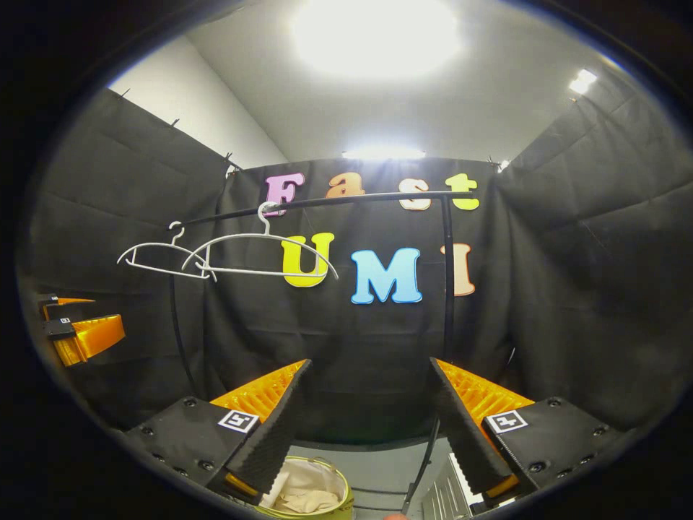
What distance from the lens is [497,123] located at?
1.849 m

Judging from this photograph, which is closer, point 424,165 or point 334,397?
point 334,397

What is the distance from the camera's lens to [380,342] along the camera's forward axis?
1.048 m

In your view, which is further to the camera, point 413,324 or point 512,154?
point 512,154

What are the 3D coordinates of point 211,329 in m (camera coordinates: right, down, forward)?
(-0.794, 0.444, 1.124)

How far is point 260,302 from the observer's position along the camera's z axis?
3.763 feet

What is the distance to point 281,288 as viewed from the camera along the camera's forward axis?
1158mm

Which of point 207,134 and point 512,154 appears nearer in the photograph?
point 207,134

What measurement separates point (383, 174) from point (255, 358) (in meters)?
1.391

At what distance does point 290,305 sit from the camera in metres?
1.140

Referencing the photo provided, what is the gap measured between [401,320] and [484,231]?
716mm

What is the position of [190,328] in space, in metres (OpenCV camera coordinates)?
(-0.883, 0.415, 1.025)

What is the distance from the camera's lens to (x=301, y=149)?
3.050m

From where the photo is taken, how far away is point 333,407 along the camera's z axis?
3.219 feet

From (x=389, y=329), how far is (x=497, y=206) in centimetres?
99.6

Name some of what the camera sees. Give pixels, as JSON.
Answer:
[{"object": "black upright post", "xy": [449, 289]}, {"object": "yellow-rimmed hamper", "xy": [343, 498]}]

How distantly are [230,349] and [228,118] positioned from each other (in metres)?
2.671

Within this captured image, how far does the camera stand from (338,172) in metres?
1.343
